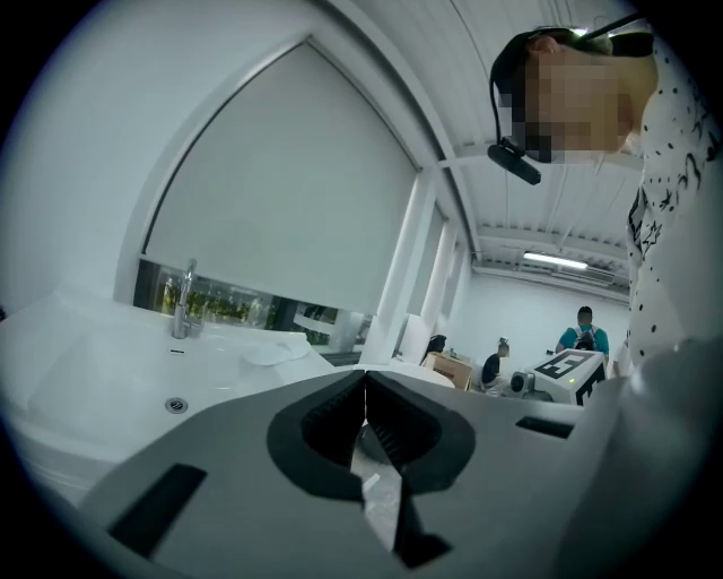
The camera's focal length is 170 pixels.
What's the depth of the drawn blind @ <282, 191> in this frame?
~0.71 meters
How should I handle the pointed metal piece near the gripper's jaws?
Carefully, keeping fingers off the point.
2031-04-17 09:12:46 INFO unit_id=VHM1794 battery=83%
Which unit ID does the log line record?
VHM1794
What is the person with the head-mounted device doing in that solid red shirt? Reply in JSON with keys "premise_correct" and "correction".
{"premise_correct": false, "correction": "The shirt is not solid red; it is white with black dots and markings."}
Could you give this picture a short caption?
Fisheye gripper view of a bright white room
Depth-wise, the surface at <231, 271> or the surface at <467, 202>: which comes first?
the surface at <231, 271>
what's the real distance the drawn blind @ <282, 191> to the surface at <231, 271>
~0.44 meters
